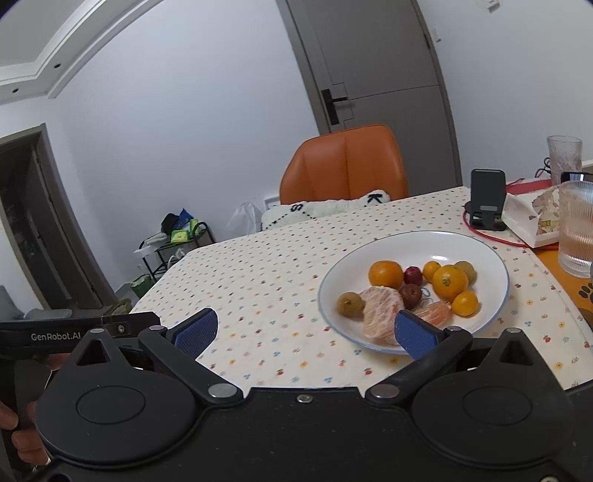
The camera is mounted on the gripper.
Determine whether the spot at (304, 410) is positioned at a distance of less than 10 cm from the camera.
Yes.
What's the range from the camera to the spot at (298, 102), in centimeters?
160.8 cm.
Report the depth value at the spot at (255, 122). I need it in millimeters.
1691 mm.
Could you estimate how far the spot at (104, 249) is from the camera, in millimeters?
2339 mm.
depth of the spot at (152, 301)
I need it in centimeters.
49.2 cm.
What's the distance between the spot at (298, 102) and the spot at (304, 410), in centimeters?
182.2 cm.
